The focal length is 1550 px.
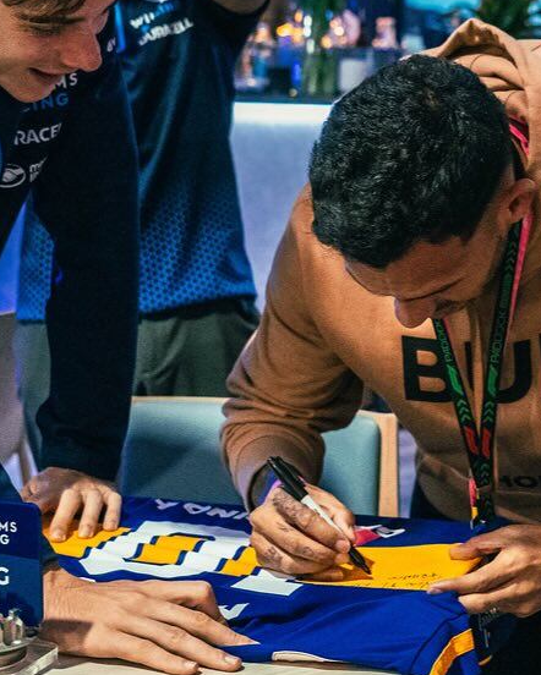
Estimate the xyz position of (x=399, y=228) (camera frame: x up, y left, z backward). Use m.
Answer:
(0.10, -0.12, -1.44)

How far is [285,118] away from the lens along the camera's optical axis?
5566 millimetres

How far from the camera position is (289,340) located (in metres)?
1.85

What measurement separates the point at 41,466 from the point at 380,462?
0.51 metres

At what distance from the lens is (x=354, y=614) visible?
4.81 ft

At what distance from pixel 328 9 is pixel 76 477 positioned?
397cm

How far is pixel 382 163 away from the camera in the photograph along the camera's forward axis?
1428 mm

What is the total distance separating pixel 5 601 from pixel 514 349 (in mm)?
666

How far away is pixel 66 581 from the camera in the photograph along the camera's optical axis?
4.73ft

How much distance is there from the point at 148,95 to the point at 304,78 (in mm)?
2911

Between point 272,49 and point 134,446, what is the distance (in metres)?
3.88

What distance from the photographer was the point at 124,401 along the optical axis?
1903 millimetres

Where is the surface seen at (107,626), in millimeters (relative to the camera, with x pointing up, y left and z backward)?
(-252, 144, -1391)

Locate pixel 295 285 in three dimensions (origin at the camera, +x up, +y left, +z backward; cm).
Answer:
(6, -3, -182)

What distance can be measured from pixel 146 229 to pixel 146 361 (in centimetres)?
24

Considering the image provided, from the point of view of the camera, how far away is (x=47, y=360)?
2.79 m

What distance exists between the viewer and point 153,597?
141 centimetres

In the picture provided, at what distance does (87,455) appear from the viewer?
1.88m
